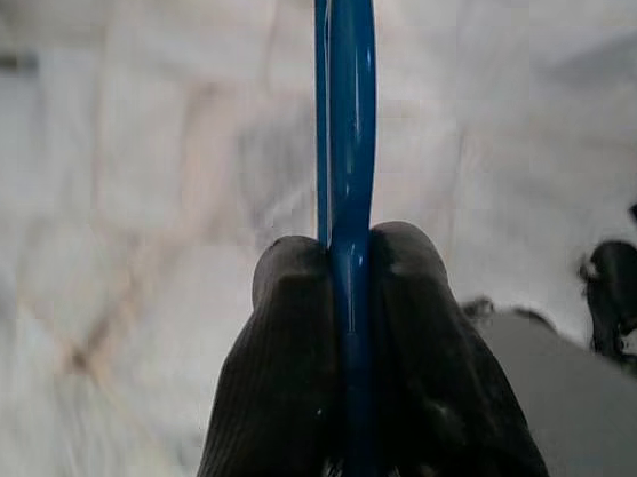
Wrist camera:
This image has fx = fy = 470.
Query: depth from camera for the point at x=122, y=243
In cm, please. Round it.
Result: about 72 cm
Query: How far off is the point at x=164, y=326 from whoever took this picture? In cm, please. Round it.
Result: about 71 cm
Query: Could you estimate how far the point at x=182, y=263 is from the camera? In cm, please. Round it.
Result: about 71 cm
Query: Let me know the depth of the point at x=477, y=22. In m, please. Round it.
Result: about 0.67 m
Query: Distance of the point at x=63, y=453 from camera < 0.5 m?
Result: no
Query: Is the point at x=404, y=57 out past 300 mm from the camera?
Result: yes
